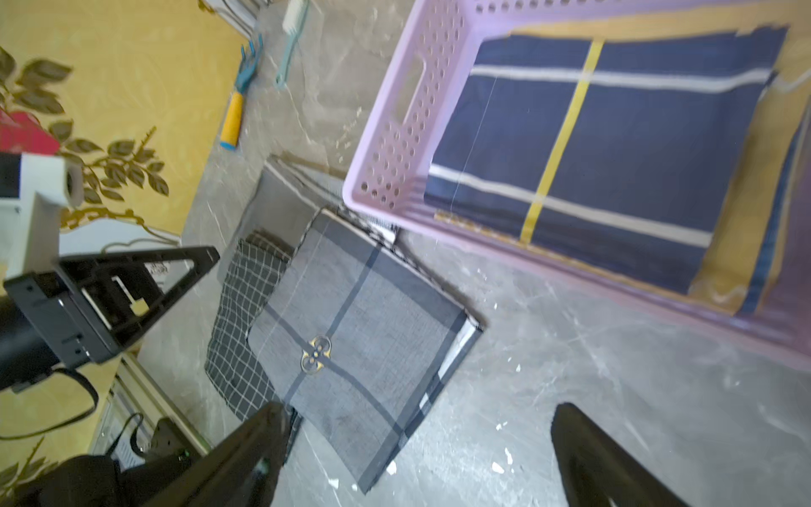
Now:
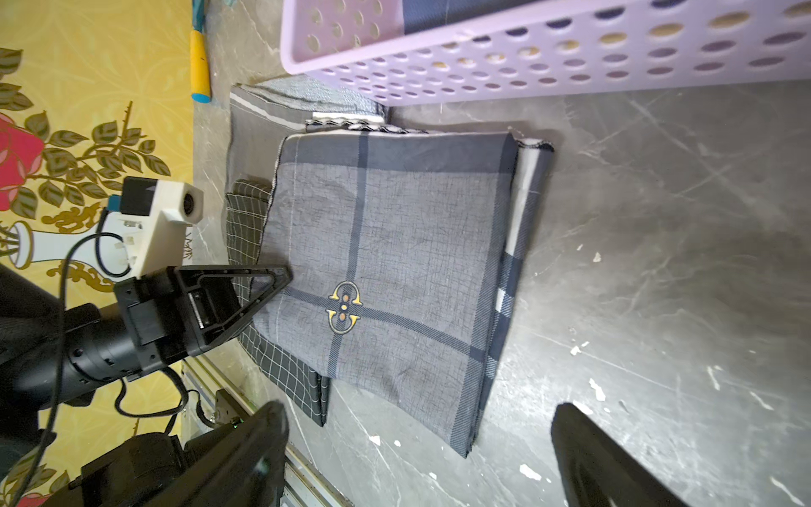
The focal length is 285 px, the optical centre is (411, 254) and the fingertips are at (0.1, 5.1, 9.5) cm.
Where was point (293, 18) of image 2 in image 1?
[359, 167]
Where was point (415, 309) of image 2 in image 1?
[367, 377]
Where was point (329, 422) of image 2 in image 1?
[290, 463]
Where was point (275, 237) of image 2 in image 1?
[288, 277]
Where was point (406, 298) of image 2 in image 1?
[363, 367]
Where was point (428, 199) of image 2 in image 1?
[403, 313]
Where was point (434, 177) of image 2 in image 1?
[412, 303]
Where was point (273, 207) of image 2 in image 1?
[296, 256]
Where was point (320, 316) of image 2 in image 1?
[296, 352]
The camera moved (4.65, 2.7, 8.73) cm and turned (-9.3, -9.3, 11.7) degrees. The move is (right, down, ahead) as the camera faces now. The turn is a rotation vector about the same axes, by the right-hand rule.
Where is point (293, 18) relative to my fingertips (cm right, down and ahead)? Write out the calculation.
In image 1: (359, 167)
Lens distortion: small
Corrected for the turn = (359, 167) rotated by (9.3, 9.3, -11.7) degrees = (382, 125)
Parallax in y = 125 − 18 = 107 px
Pixels from centre = 125 − 254 = -129 px
Depth = (focal length × move down − pixels from centre × move ahead) / parallax = (285 × 2.7 − (-129) × 8.73) / 107 = (769.5 − (-1126.17)) / 107 = 1895.67 / 107 = 17.7 cm
Right of the camera ≈ -7.4 cm
Down from the camera ≈ -13.7 cm
From the fingertips = (right, down, depth) − fingertips = (-7.4, -13.7, 17.7) − (0.1, 5.1, 9.5) = (-7.5, -18.8, 8.2) cm
Between the fingers? no
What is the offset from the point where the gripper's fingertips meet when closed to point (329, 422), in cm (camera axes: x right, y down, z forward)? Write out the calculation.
In image 1: (290, 463)
Lens distortion: small
Corrected for the turn = (290, 463) rotated by (9.3, 9.3, -11.7) degrees = (384, 405)
Parallax in x = 384 − 329 = 55 px
Pixels from centre = 384 − 411 = -27 px
Depth = (focal length × move right − pixels from centre × move ahead) / parallax = (285 × 4.65 − (-27) × 8.73) / 55 = (1325.25 − (-235.71)) / 55 = 1560.96 / 55 = 28.4 cm
Right of the camera ≈ -8.3 cm
Down from the camera ≈ 15.6 cm
From the fingertips = (right, down, depth) − fingertips = (-8.3, 15.6, 28.4) − (0.1, 5.1, 9.5) = (-8.4, 10.5, 18.9) cm
Between the fingers? no
